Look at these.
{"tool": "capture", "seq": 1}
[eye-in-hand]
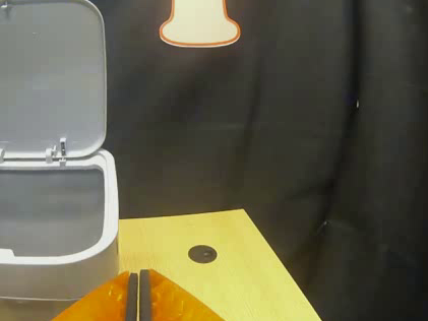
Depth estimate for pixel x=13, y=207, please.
33.8 cm
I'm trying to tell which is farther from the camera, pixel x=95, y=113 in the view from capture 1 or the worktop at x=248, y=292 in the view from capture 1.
the worktop at x=248, y=292 in the view from capture 1
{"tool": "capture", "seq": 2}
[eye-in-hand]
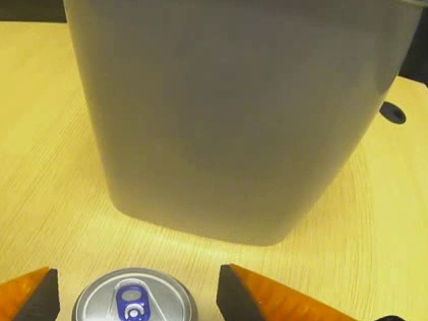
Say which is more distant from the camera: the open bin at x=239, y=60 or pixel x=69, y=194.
pixel x=69, y=194
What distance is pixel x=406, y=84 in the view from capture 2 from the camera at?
56.5 cm
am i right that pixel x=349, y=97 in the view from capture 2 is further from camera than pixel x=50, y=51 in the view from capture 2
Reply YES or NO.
NO
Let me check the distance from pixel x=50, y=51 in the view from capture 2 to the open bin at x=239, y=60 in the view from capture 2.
46.2 cm
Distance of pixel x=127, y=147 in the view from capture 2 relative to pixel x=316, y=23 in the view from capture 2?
14.5 cm
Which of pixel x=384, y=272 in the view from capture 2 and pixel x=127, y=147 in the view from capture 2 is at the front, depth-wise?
pixel x=127, y=147 in the view from capture 2
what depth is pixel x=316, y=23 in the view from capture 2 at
12.1 cm
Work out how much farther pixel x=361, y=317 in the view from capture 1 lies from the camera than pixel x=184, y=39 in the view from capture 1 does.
19.3 cm
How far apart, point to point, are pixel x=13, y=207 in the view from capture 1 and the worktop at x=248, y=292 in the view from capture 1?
41.4 cm
